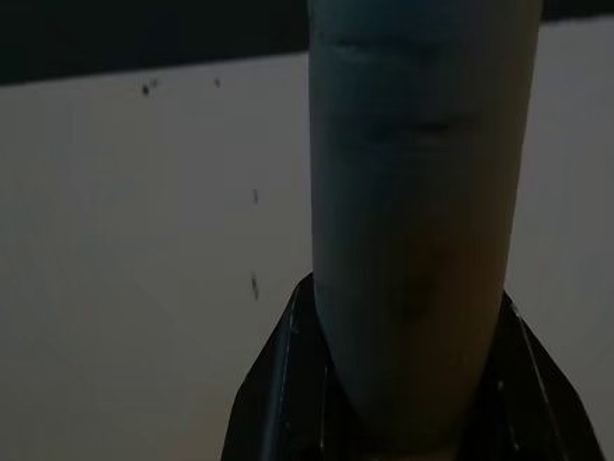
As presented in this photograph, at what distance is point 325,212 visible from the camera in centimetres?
6.4

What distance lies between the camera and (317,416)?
0.215ft

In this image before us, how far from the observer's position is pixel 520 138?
0.061m

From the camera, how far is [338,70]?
2.33 inches

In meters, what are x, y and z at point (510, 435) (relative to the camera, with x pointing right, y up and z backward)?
(0.023, -0.023, -0.063)

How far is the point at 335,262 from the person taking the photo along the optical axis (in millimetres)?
65

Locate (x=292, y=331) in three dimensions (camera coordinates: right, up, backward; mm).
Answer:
(-2, -13, -75)

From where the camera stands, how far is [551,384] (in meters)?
0.069

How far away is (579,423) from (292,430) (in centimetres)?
3.4

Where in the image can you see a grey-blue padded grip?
(422,156)

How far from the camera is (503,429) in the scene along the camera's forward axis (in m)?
0.065

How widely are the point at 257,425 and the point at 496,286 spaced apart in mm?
32

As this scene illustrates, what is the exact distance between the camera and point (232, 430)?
7.0 cm
